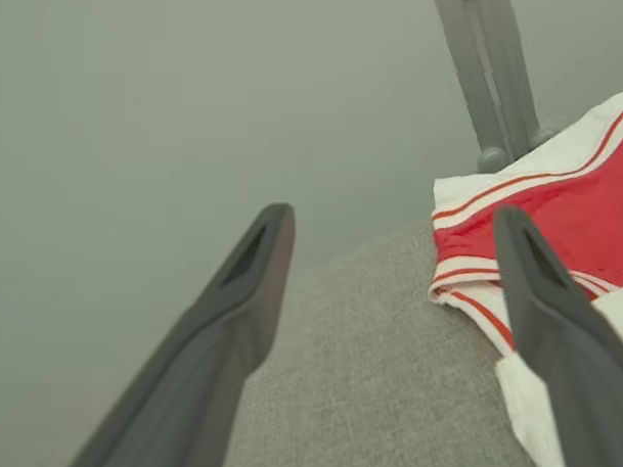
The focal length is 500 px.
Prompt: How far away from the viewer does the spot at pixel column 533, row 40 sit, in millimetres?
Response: 519 millimetres or so.

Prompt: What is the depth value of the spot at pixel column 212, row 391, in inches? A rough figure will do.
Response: That's 3 inches.

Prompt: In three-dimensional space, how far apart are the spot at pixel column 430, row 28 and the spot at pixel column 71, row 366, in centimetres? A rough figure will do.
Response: roughly 62 centimetres

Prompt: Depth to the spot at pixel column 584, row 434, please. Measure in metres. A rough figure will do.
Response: 0.07 metres or so.

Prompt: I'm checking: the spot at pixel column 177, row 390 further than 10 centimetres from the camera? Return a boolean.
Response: False

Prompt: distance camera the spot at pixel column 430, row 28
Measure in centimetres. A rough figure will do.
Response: That's 52 centimetres.

